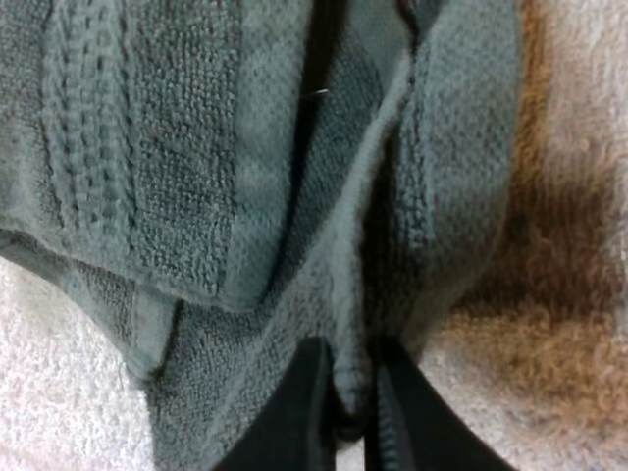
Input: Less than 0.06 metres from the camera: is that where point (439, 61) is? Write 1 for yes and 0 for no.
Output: 0
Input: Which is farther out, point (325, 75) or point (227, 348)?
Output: Point (227, 348).
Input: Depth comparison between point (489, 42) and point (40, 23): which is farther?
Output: Point (40, 23).
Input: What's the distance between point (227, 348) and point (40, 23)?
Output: 0.109 metres.
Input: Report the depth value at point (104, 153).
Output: 0.168 metres.
